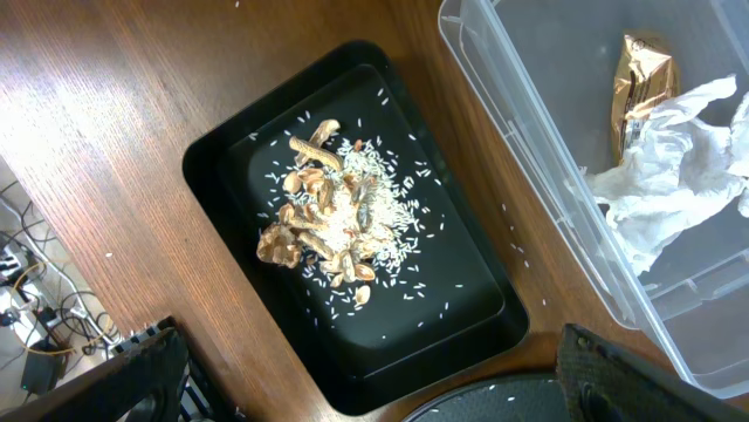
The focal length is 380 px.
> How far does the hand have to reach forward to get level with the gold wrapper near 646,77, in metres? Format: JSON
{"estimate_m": 0.214}
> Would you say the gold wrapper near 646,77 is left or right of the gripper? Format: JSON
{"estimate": "right"}
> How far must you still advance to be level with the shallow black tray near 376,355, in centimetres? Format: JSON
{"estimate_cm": 19.5}
